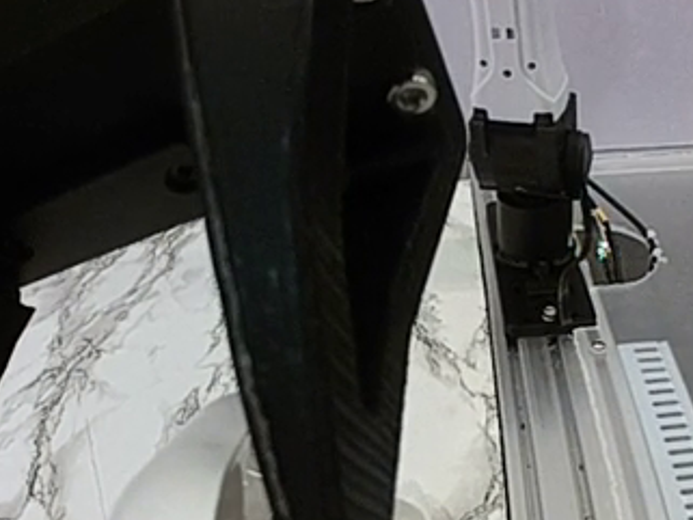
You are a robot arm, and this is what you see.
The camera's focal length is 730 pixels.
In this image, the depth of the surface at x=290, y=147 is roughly 62 mm.
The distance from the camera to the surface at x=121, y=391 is 526 mm.
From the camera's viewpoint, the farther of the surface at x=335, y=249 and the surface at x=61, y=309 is the surface at x=61, y=309.
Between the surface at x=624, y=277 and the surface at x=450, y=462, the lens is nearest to the surface at x=450, y=462.
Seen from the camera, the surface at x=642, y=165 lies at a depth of 718 mm.
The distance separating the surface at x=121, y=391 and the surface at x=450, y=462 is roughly 254 mm.
